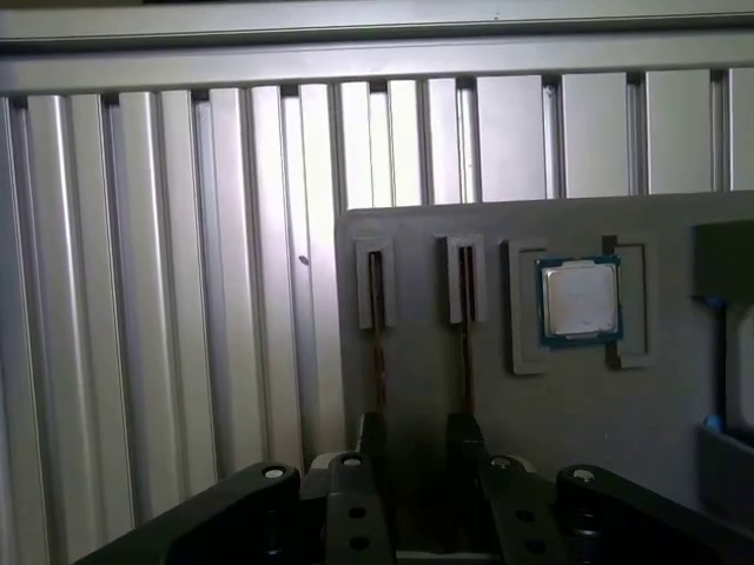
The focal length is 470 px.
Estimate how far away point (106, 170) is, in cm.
20.7
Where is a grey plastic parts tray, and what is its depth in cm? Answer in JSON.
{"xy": [619, 405], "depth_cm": 21.1}
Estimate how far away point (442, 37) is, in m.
0.215
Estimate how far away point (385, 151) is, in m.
0.211
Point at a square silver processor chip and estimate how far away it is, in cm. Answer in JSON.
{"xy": [580, 288], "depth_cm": 19.7}
